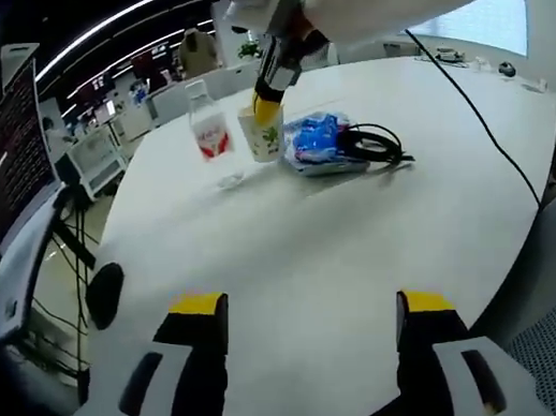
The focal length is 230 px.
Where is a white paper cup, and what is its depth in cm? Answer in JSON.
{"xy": [264, 138], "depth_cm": 31.4}
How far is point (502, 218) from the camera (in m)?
0.213
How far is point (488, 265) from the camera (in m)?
0.175
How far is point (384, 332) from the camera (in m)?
0.156
